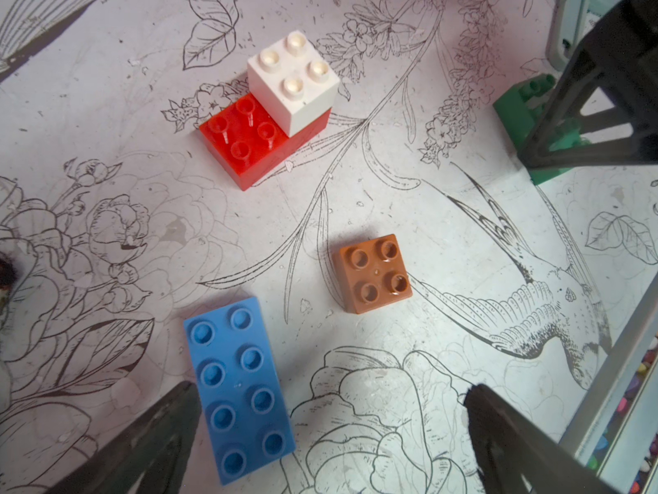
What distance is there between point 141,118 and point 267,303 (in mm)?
118

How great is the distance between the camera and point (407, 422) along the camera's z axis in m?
0.151

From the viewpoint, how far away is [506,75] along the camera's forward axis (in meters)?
0.209

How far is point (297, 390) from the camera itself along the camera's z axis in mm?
144

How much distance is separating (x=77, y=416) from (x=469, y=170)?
0.814ft

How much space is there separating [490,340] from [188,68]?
237mm

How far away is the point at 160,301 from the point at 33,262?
0.059 meters

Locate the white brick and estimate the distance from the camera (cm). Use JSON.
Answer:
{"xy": [295, 81], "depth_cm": 12.8}

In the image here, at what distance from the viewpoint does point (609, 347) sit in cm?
18.2

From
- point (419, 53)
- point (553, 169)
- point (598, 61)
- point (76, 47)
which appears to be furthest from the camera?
point (419, 53)

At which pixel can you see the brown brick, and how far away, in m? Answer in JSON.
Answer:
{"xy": [375, 274], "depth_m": 0.142}

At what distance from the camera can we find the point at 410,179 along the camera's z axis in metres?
0.178

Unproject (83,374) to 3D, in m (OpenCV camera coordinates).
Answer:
(-0.112, 0.054, 0.129)

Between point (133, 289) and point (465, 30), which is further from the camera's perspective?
point (465, 30)

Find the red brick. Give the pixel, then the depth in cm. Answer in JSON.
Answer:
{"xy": [247, 145], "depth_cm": 13.7}

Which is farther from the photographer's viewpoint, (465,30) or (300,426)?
(465,30)

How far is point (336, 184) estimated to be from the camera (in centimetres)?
16.8

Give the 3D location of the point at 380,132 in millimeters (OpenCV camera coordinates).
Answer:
(34, -70, 180)

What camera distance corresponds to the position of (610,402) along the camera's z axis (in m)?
0.174

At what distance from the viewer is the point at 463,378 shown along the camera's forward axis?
161mm

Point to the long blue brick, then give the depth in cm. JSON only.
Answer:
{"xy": [239, 394], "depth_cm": 12.1}
